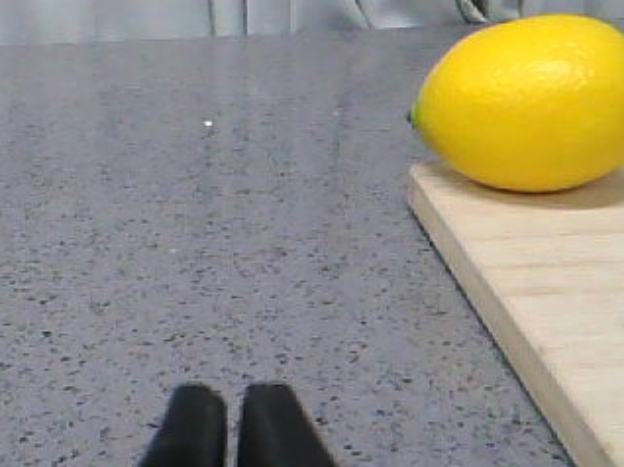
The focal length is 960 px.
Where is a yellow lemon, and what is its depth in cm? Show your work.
Location: (540, 103)
Opposite edges: (473, 179), (611, 26)
Size in pixels = √((611 − 473)² + (179 − 26)²) = 206 px
True size ≈ 7.3 cm
Depth = focal length × true size ÷ size in pixels = 960 × 7.3 ÷ 206 = 34.0 cm
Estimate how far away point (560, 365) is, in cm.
26.3
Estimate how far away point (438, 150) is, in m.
0.37
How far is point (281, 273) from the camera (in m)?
0.36
